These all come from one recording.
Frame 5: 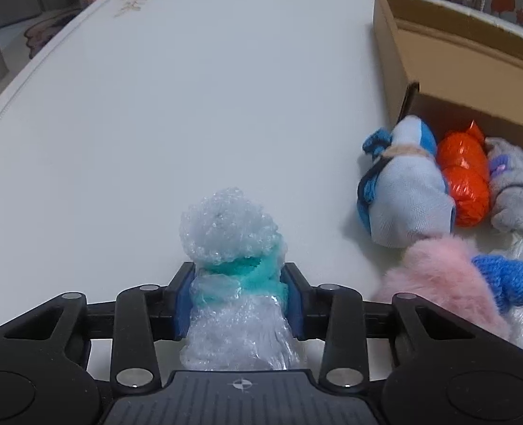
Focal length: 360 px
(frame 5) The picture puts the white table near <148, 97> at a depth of 26.6 cm.
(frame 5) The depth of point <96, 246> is 18.6 cm.
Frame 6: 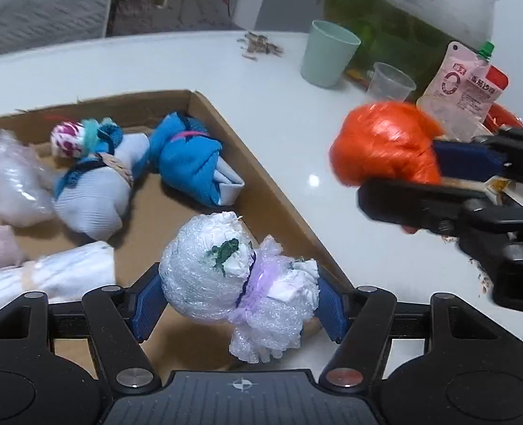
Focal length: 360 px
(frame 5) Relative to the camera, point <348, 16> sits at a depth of 39.0 cm.
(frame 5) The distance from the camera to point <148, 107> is 25.7 cm.
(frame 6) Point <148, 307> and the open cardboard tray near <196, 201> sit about 17.0 cm from each other.
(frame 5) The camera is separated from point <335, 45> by 33.6 cm.
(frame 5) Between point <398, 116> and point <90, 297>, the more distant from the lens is point <398, 116>.
